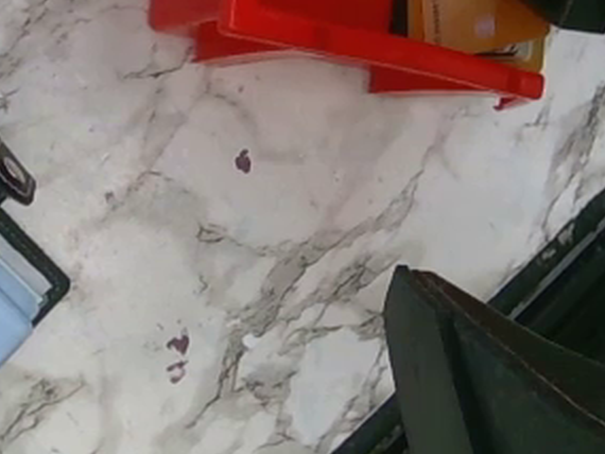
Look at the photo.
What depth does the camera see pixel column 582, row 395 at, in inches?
3.7 in

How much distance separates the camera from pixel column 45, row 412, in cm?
30.9 cm

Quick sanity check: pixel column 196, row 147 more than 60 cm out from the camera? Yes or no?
no

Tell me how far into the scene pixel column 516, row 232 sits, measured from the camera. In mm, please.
445 mm

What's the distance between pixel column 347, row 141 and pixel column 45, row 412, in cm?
17.3 cm

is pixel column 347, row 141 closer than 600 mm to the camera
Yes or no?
yes

